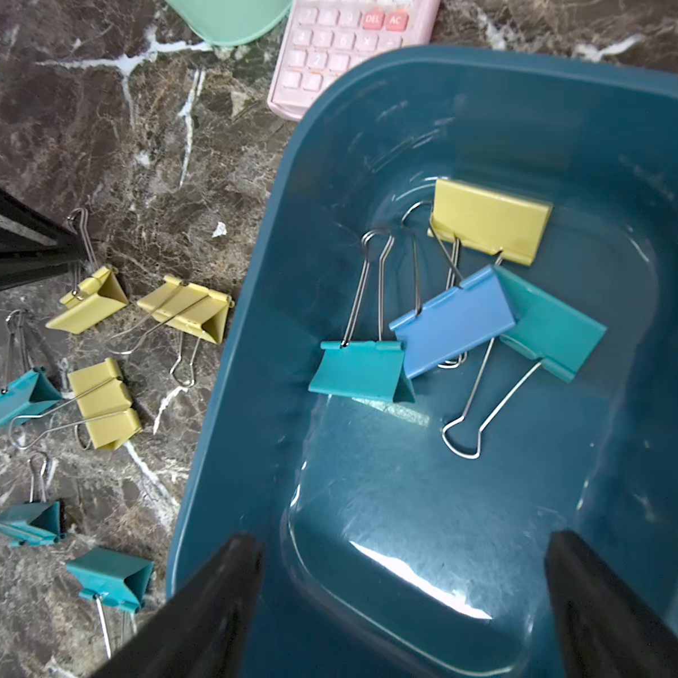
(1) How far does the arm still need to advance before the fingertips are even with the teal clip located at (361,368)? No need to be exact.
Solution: about 9 cm
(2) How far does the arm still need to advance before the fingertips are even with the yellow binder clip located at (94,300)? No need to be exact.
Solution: about 16 cm
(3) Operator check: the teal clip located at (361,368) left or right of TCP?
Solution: left
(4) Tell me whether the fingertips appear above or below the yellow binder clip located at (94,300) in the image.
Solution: below
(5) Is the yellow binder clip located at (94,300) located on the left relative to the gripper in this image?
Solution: yes
